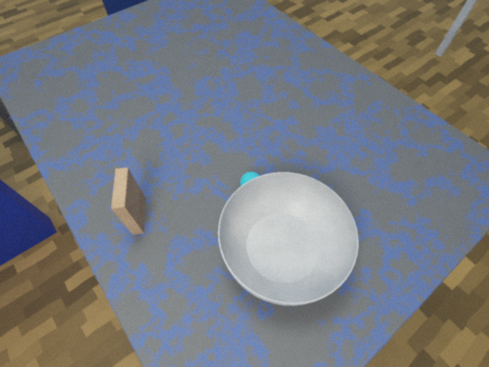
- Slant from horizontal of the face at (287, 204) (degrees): 36 deg
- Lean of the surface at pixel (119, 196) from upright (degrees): 90 deg
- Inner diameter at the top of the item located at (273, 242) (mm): 204 millimetres
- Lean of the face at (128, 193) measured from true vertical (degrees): 2 deg
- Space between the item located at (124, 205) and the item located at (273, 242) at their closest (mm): 136 millimetres
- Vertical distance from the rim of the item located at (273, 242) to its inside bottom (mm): 68 millimetres
